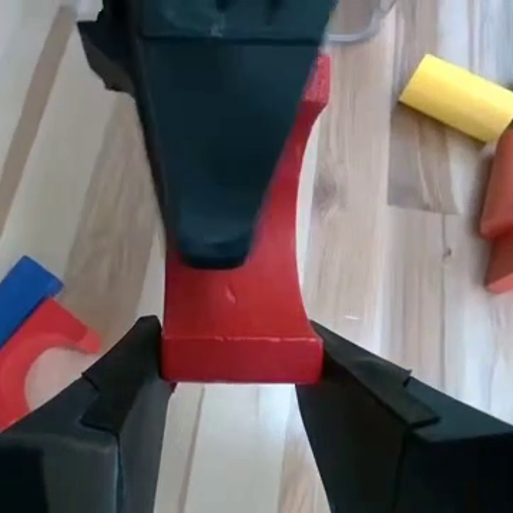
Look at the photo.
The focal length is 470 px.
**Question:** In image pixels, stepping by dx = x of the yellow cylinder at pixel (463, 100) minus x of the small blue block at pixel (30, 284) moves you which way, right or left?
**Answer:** right

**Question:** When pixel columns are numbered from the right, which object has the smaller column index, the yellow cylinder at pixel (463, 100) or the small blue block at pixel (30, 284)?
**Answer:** the yellow cylinder

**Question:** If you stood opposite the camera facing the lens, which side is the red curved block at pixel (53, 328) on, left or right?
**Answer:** right

